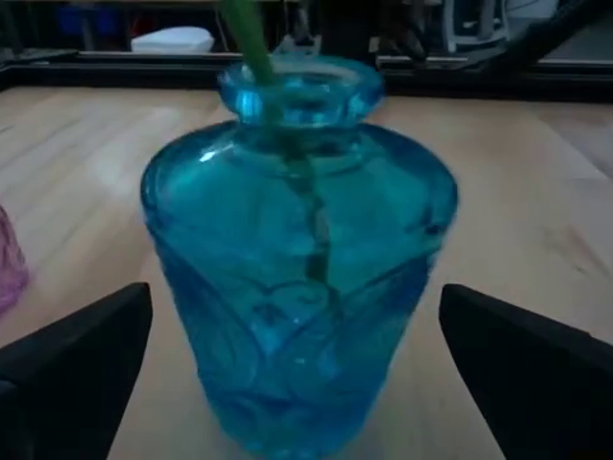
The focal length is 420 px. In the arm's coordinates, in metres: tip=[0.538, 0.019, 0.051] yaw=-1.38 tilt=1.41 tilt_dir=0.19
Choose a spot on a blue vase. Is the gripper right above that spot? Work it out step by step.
Blue vase: at (295, 257)
Where the gripper would land: (299, 409)
Offset right in the picture ≈ -0.004 m
Offset up in the picture ≈ -0.026 m (measured parallel to the ground, though from here the point appears above the landing spot)
Picture right, in the arm's axes = (cos(yaw), sin(yaw)) = (cos(-1.38), sin(-1.38)) = (0.190, -0.982)
Picture up, in the arm's axes = (-sin(yaw), cos(yaw)) = (0.982, 0.190)
Move = offset right * picture right + offset up * picture up = -0.004 * (0.190, -0.982) + (-0.026) * (0.982, 0.190) = (-0.026, -0.001) m
Target = tip + move = (0.538, 0.019) + (-0.026, -0.001) = (0.512, 0.018) m
Distance to move = sqrt((-0.026)^2 + (-0.001)^2) = 0.026 m
Lined up (within 0.02 m)? 0.026 >= 0.02, so no
